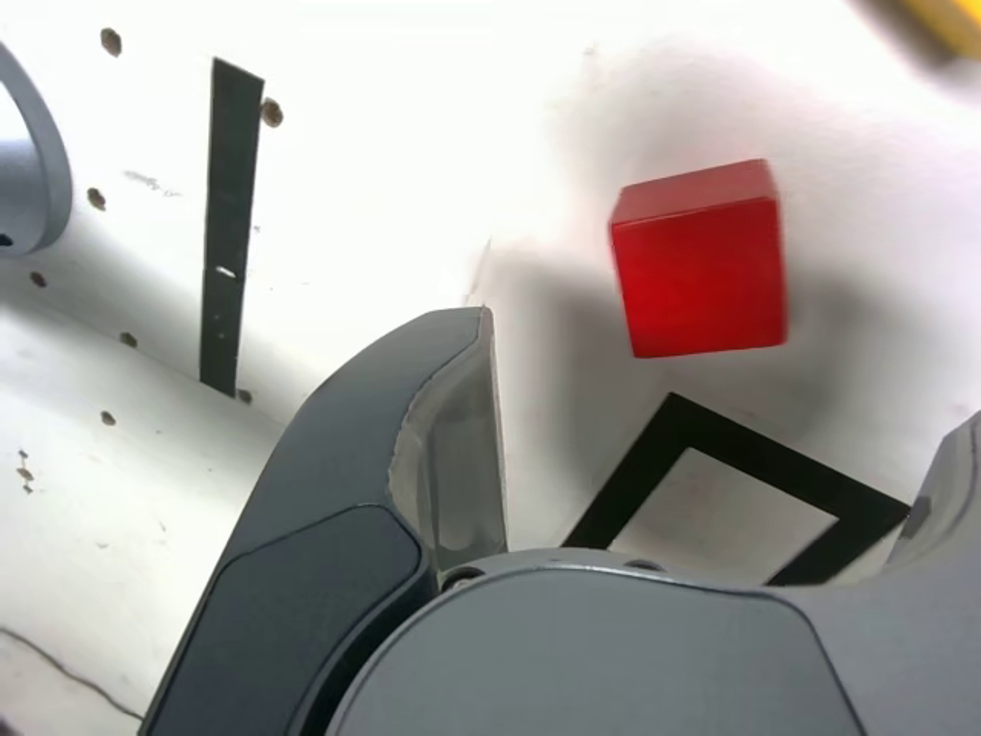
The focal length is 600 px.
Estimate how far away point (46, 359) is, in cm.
31.5
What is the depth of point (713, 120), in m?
0.17
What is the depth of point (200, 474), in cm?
32.9
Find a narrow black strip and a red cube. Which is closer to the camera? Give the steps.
Narrow black strip: pixel (232, 232), depth ≈ 23.6 cm
Red cube: pixel (701, 256), depth ≈ 14.6 cm
Depths: 14.6 < 23.6
Closer: red cube
